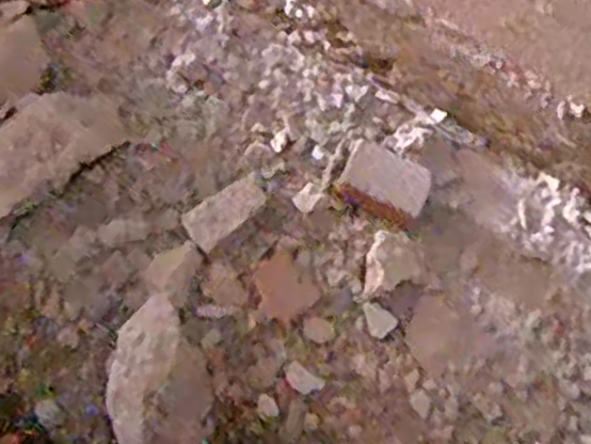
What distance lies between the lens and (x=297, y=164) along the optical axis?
679 millimetres

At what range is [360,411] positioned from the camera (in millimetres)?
644

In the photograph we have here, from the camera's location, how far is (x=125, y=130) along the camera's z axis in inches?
26.25

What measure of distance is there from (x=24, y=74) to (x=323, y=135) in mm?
233

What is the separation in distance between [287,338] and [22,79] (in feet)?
0.911

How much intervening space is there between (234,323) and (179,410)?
7.4 centimetres

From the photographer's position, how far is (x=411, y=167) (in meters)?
0.629

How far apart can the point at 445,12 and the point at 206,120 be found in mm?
232

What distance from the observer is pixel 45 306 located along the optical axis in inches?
25.41

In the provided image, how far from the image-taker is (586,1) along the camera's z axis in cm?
42.5

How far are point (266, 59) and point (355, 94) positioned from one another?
78 mm

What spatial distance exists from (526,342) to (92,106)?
1.233ft

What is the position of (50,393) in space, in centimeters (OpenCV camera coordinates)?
(-17.9, 12.5, 64.0)

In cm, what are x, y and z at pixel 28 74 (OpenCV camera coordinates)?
(-20.1, -11.1, 64.1)

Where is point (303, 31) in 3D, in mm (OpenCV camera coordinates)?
(7, -156, 692)

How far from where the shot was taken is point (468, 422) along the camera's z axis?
636 mm

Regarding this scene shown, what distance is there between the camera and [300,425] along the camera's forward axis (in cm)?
64.4

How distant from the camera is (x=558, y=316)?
64.1 centimetres
